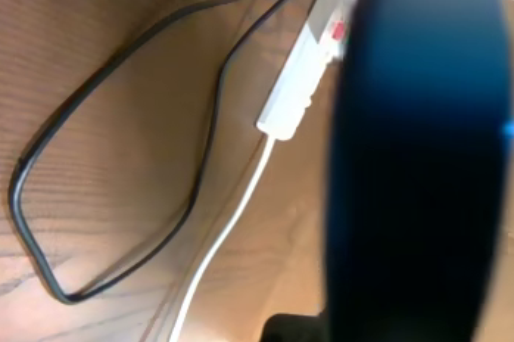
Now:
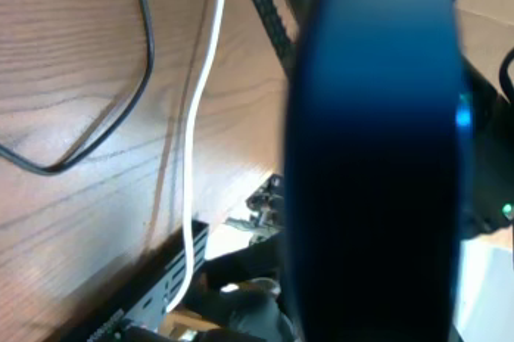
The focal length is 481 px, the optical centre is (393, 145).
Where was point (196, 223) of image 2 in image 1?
out of view
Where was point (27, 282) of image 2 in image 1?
out of view
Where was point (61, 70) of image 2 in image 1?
[122, 201]
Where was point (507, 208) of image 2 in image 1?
moved
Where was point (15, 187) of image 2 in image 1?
[32, 310]
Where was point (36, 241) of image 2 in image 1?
out of view
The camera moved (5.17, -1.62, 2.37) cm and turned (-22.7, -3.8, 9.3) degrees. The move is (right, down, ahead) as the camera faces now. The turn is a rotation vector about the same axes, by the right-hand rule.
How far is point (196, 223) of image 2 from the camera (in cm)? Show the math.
Match in image 1: out of view, so can't triangulate
Depth ≈ 61.2 cm
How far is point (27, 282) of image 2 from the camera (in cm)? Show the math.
Match in image 1: out of view, so can't triangulate
Depth ≈ 34.0 cm
